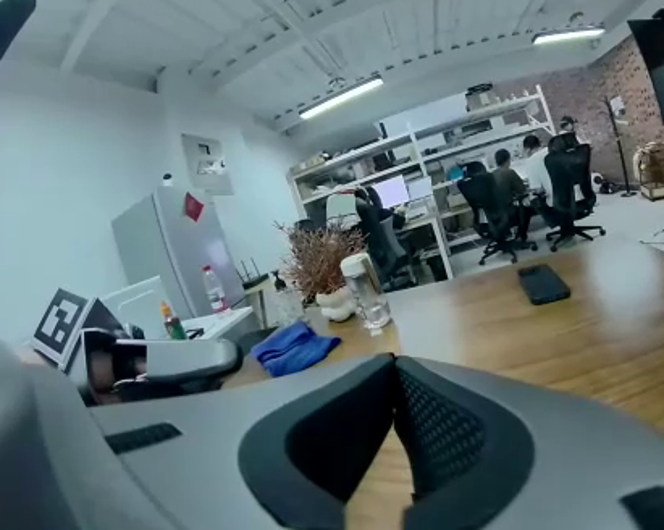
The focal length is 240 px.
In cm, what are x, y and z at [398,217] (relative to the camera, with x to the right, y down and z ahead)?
(58.2, -42.7, 209.9)

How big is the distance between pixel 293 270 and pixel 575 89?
474.4 centimetres

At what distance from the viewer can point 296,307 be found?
0.683 meters

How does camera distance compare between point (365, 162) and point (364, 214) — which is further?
point (365, 162)

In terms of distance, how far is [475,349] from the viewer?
1.017 ft

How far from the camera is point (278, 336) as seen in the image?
553mm

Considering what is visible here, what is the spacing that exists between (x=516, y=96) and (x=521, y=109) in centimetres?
38.9

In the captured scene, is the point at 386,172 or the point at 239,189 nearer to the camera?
the point at 239,189

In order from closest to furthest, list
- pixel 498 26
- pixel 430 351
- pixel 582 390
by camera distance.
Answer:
pixel 582 390 → pixel 430 351 → pixel 498 26

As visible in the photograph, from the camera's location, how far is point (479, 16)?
5.164ft

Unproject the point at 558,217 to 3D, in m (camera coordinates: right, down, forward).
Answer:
(2.192, -0.432, 1.699)

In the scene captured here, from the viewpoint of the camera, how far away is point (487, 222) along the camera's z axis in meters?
2.053

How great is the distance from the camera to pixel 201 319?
116.6 centimetres

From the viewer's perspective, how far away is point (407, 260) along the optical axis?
6.854ft

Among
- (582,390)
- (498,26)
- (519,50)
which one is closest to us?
(582,390)

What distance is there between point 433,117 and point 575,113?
2400 millimetres

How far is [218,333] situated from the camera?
884 millimetres

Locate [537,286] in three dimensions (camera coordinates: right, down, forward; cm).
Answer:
(36.5, 5.1, 34.2)

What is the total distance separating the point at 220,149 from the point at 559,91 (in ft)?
15.625

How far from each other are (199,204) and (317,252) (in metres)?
1.370

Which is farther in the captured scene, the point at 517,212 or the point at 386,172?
the point at 386,172

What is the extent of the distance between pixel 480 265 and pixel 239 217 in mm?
2499

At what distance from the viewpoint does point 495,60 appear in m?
2.274
